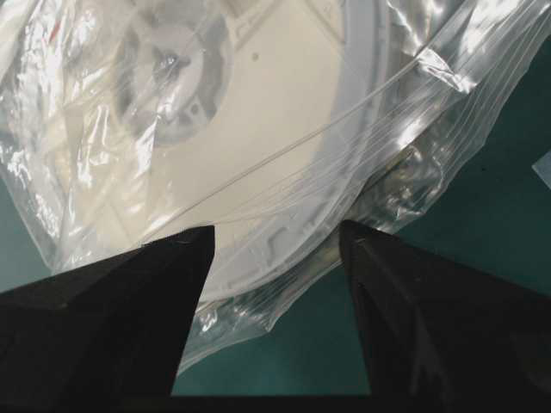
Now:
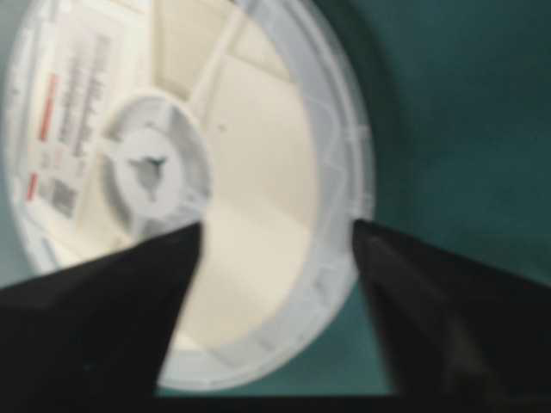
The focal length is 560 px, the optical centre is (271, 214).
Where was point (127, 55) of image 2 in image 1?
out of view
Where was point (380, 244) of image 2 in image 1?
on the gripper
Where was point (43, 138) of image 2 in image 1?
out of view
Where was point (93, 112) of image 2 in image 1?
out of view
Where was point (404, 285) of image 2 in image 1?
on the gripper
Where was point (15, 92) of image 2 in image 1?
out of view
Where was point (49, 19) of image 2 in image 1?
out of view
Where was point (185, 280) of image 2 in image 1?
on the gripper
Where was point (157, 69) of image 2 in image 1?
out of view
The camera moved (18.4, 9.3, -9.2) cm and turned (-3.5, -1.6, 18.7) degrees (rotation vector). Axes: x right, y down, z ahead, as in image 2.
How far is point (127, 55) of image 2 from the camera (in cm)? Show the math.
Match in image 1: out of view, so can't triangulate
Depth: about 21.6 cm
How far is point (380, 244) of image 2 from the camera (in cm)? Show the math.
Match in image 1: it moves with the camera, so can't triangulate
Depth: about 12.3 cm
